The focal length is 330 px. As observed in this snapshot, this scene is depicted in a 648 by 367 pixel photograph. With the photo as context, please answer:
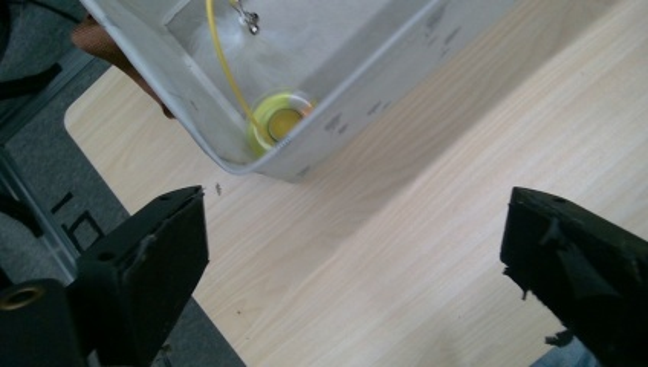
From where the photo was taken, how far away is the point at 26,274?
44.11 inches

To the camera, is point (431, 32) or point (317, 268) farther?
point (317, 268)

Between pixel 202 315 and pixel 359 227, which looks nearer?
pixel 359 227

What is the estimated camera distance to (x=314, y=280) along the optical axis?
1.290ft

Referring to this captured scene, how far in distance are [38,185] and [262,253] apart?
3.839 feet

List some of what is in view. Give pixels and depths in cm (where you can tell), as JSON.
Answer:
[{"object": "thin yellow cord", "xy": [222, 57]}, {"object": "yellow reel", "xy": [277, 124], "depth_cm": 35.4}]

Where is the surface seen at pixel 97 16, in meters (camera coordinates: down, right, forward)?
(-0.114, -0.154, 0.223)

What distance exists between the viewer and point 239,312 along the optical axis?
403 millimetres

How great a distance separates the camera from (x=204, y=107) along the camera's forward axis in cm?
29.2

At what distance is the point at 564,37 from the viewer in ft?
1.21

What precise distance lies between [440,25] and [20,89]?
1.39 m

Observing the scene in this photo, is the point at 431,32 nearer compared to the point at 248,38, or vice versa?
the point at 431,32

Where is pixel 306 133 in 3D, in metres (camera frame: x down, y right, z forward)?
(-0.033, -0.012, 0.221)

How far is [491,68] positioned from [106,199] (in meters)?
1.18

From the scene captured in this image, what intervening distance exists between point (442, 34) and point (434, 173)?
0.540 ft

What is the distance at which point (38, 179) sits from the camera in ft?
3.73

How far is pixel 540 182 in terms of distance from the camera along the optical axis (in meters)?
0.37

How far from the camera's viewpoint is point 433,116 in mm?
383
